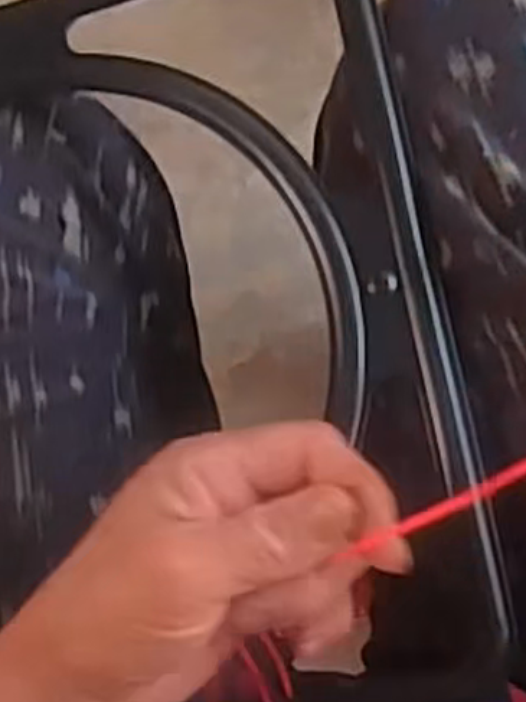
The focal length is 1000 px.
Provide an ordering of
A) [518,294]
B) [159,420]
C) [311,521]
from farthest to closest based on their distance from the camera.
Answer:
[159,420] > [518,294] > [311,521]

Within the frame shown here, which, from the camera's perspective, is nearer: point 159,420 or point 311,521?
point 311,521

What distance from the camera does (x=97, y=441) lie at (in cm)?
41.4

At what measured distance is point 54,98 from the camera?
0.47m

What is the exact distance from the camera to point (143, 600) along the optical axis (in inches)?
11.23

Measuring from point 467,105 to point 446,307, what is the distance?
0.251 feet

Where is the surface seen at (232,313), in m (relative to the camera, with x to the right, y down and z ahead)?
(-0.026, -0.029, 0.846)

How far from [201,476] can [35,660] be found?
0.08m

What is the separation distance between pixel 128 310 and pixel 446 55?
0.16 meters

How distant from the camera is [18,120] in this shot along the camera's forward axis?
1.479 feet

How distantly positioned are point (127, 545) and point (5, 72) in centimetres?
24.0

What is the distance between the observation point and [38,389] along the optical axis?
1.331ft

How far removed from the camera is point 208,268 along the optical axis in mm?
841

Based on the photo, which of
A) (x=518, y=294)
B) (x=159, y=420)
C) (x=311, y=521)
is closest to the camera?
(x=311, y=521)

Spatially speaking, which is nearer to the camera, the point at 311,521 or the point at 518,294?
the point at 311,521

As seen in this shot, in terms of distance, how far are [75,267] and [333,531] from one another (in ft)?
0.63

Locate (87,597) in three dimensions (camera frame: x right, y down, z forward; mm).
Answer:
(-54, 75, 297)

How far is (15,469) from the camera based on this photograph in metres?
0.40

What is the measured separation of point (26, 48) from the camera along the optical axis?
0.44 metres

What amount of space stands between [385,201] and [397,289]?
35 millimetres

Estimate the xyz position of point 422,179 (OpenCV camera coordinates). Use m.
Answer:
(0.060, -0.064, 0.405)

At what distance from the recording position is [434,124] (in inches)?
16.05
